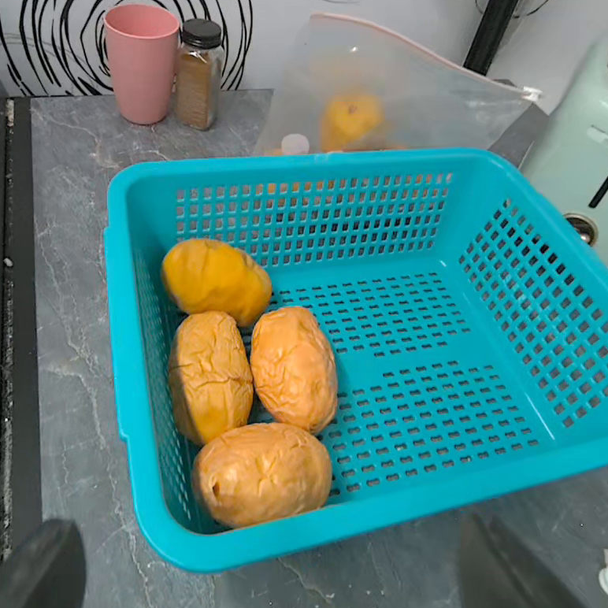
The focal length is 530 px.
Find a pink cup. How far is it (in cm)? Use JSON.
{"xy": [139, 25], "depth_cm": 58.3}
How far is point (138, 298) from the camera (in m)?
0.317
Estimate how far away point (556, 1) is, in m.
0.769
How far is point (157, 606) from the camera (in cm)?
30.0
